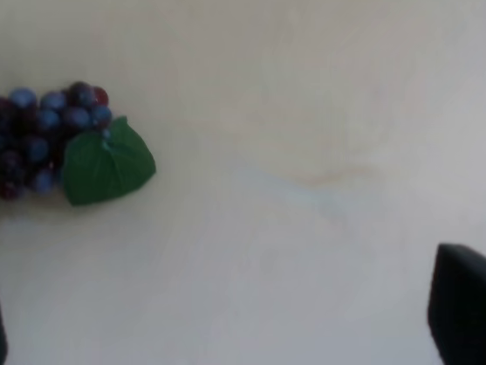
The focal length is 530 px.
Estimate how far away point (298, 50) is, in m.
0.44
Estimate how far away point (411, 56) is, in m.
0.45
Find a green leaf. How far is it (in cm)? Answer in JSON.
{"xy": [106, 165], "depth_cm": 36.2}
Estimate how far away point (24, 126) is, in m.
0.35
